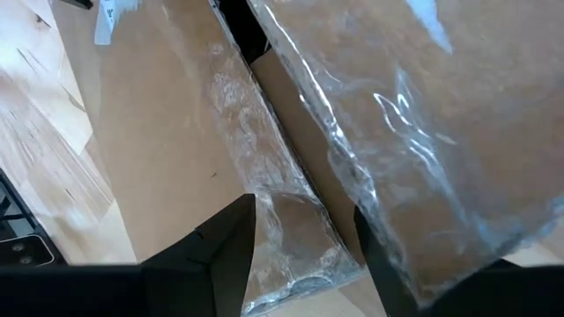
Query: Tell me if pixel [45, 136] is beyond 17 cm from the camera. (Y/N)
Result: Y.
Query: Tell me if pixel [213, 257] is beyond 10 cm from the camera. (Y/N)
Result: N.
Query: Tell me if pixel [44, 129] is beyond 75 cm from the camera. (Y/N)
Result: N.
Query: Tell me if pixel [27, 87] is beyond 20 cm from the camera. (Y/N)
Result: Y.
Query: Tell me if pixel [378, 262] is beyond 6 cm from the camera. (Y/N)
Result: Y.
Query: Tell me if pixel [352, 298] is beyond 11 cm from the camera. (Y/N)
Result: Y.
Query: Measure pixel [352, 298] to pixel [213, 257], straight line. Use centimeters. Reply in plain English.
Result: About 16.6 cm, straight-line.
